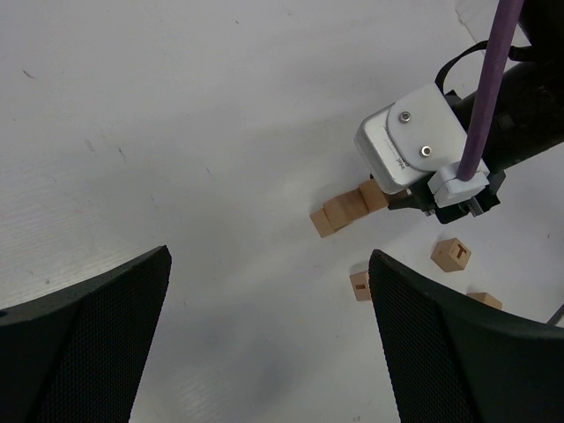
Input: If image x increased to the left instead, would the x of the plain cube @ x=320, y=219 minus the x of the wood block @ x=451, y=255 be negative or positive?
Output: positive
Input: Which way do you tap the wood block @ x=451, y=255, left or right in this view, to close the gap between it and the plain cube @ x=320, y=219?
Output: left
